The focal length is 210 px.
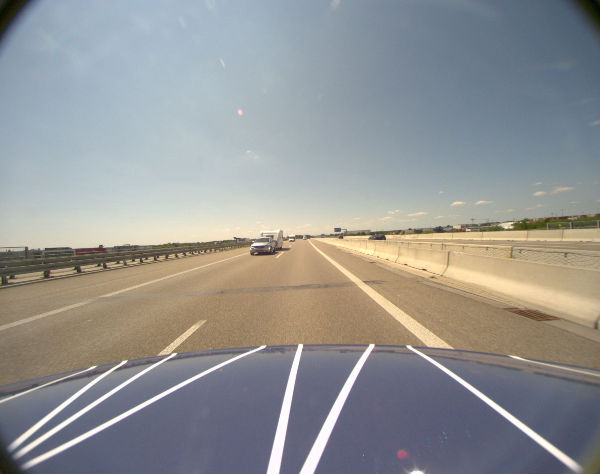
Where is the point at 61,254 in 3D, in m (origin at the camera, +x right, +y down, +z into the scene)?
(-23.00, 1.48, 20.24)

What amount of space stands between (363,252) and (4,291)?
17551 millimetres

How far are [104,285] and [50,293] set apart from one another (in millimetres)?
1360

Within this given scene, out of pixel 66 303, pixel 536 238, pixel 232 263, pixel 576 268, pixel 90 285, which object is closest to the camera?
pixel 576 268

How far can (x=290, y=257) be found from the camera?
16861mm

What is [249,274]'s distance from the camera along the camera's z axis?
9.60 meters

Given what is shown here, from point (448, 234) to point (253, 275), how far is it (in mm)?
39675

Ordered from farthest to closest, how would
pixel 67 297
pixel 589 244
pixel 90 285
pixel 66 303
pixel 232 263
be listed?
pixel 589 244 → pixel 232 263 → pixel 90 285 → pixel 67 297 → pixel 66 303

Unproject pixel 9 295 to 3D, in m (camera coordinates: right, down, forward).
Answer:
(-9.85, 1.90, 7.12)

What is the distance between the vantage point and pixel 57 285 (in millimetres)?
8576

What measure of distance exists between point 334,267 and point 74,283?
37.5 ft

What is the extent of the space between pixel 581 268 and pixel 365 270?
6.06 m

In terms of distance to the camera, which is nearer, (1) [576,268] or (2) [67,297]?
(1) [576,268]

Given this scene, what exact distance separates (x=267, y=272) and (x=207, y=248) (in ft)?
54.5

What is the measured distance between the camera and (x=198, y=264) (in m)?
14.0

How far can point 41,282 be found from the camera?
357 inches

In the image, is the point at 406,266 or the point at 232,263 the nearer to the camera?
the point at 406,266

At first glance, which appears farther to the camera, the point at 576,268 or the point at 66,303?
the point at 66,303

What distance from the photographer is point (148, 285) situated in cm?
789

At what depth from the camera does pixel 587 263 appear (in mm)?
5016

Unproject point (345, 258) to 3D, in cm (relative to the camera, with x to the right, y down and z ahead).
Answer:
(312, 136, 1475)

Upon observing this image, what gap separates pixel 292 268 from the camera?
36.2ft

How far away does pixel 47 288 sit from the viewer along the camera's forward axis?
801 centimetres
